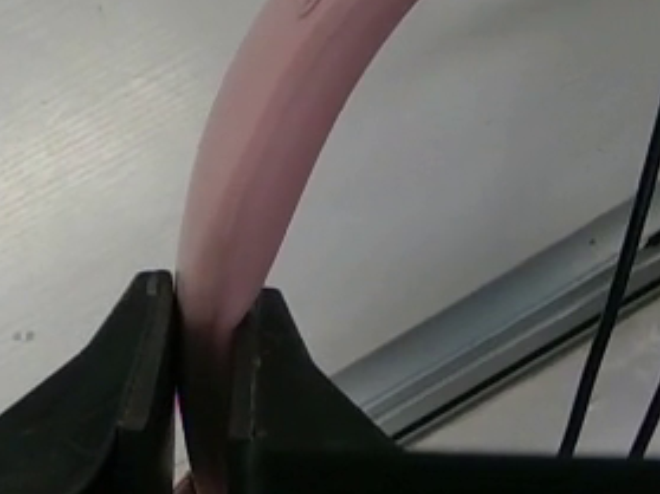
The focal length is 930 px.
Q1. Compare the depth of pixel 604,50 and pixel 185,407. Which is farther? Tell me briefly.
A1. pixel 604,50

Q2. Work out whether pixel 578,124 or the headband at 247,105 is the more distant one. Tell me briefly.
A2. Pixel 578,124, I'd say.

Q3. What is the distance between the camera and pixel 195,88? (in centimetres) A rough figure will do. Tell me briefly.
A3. Somewhere near 39 centimeters.

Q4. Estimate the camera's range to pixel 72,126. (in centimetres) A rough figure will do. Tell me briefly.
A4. About 39 centimeters.

